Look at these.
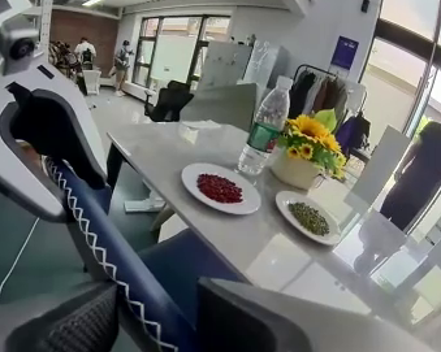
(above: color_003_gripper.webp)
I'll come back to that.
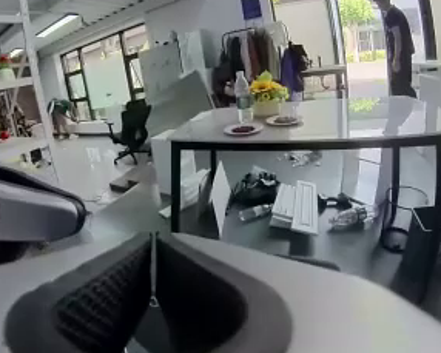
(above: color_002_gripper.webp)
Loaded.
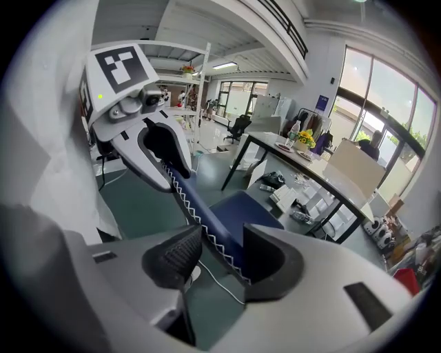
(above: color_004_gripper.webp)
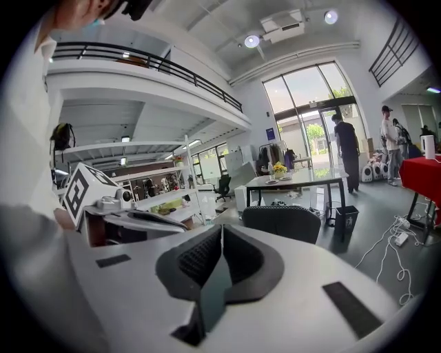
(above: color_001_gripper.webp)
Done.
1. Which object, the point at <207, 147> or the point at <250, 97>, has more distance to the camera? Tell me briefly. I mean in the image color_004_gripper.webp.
The point at <250, 97> sits farther back.
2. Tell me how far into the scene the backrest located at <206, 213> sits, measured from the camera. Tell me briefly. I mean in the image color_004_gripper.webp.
The depth is 11.4 cm.
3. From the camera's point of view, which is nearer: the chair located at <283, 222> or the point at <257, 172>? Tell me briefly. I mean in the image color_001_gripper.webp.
Looks like the chair located at <283, 222>.
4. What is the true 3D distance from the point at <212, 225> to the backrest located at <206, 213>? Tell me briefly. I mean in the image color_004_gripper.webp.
1.4 cm or so.
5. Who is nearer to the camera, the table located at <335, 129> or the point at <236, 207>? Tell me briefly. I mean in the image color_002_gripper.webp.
The closer one is the table located at <335, 129>.
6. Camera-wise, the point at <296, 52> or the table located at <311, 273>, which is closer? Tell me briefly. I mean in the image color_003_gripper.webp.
The table located at <311, 273> is in front.
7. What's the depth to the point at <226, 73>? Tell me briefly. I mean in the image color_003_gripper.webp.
Depth: 327.6 cm.
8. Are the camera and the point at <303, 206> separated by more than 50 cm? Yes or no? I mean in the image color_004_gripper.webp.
yes
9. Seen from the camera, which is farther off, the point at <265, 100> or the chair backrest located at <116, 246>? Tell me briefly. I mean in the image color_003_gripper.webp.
The more distant is the point at <265, 100>.
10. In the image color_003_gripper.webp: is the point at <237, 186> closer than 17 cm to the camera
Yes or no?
no
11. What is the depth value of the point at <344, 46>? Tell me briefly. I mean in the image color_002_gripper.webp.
343.1 cm, roughly.
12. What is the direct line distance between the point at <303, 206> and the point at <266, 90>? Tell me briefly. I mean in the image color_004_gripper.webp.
About 428.9 cm.
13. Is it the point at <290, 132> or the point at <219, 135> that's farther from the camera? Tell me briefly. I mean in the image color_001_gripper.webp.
The point at <219, 135>.
